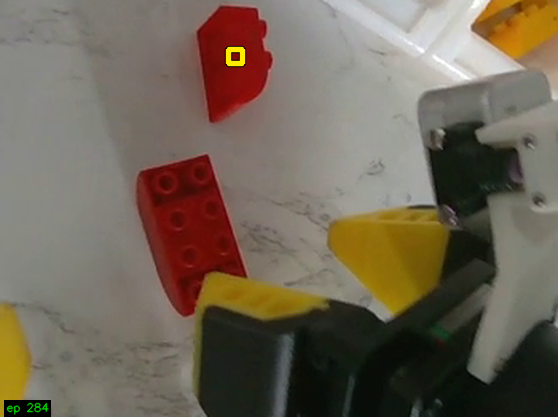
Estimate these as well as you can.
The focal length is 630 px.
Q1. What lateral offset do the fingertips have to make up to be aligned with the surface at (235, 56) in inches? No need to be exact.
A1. 2 inches left.

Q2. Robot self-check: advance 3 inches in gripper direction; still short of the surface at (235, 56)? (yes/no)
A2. Yes.

